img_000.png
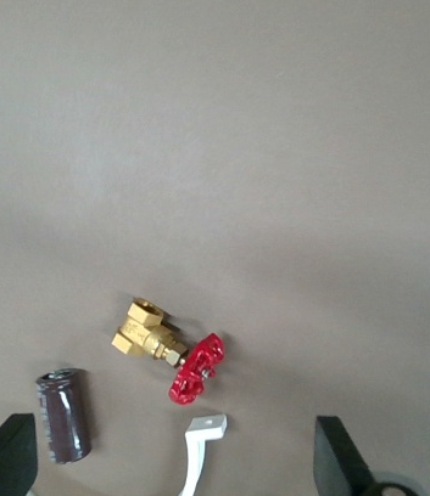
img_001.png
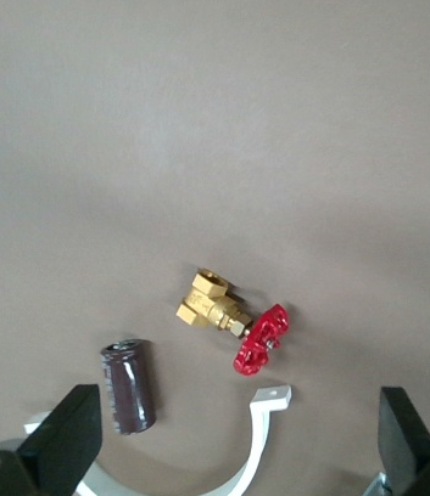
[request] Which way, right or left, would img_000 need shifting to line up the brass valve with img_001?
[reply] right
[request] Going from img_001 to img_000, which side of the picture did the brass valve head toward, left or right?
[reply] left
